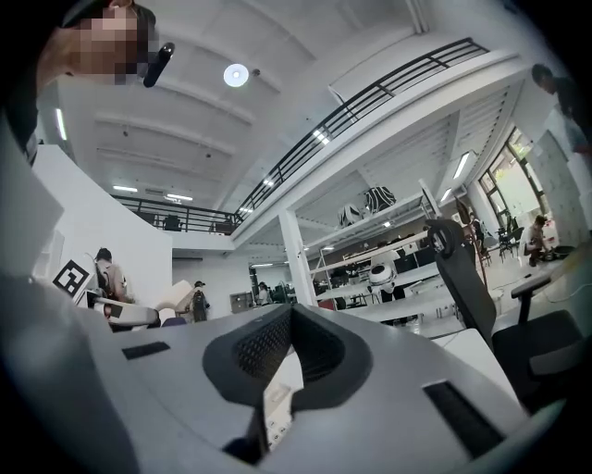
> What's the camera's distance to the spot at (x=388, y=219)? Tell me briefly.
That's 191 cm.
> The spot at (x=358, y=245) or the spot at (x=282, y=185): which one is farther away from the camera? Tell me briefly.
The spot at (x=358, y=245) is further away.
> Please estimate how far the spot at (x=215, y=226) lies from the spot at (x=282, y=185). Tell me briefly.
They're about 316 cm apart.
> Camera-to-spot at (x=269, y=258) range? Tell me briefly.
About 620 cm.
> What distance separates the spot at (x=175, y=176) from the camera? Tell me briefly.
Roughly 491 cm from the viewpoint.
